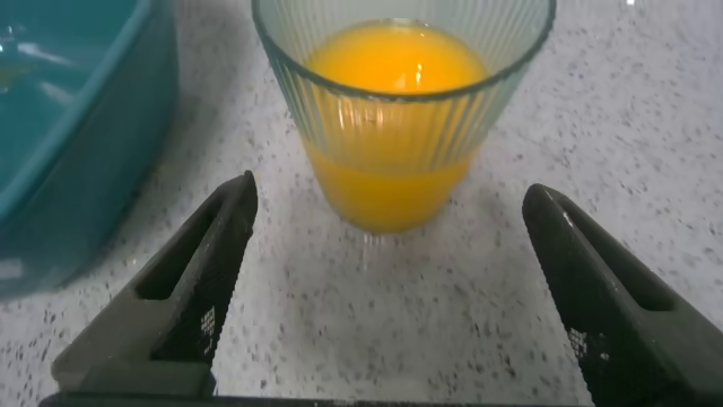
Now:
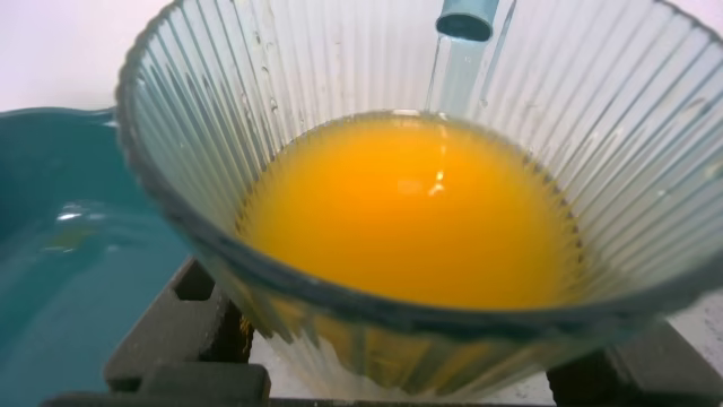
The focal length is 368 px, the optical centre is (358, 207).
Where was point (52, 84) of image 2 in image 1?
out of view
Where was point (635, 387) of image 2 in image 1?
on the gripper
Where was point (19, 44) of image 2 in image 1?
out of view
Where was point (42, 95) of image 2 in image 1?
out of view
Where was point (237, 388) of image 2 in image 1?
on the gripper
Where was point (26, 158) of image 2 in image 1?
out of view
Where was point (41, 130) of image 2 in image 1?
out of view
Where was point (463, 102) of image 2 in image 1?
out of view
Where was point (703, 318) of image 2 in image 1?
out of view
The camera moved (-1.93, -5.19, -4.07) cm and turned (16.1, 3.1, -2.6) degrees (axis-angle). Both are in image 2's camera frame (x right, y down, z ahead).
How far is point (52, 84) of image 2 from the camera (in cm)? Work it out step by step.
Match in image 1: out of view, so can't triangulate
Depth by eye ≈ 29.0 cm
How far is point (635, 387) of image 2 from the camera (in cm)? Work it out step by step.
Match in image 1: it moves with the camera, so can't triangulate
Depth by eye ≈ 6.5 cm
